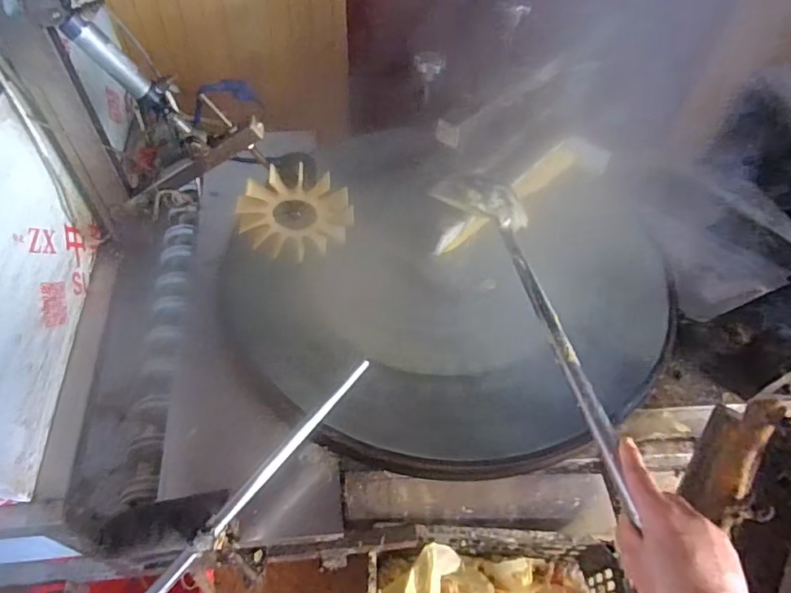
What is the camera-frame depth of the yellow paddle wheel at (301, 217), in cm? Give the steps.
Opposite edges: (234, 213), (353, 213)
Real size parallel to the image plane ≈ 16.5 cm
Apparent size = 353 - 234 = 119 px
Focal length ≈ 540 px
Distance from the camera = focal length * real size / apparent size = 540 * 16.5 / 119 = 74.9 cm
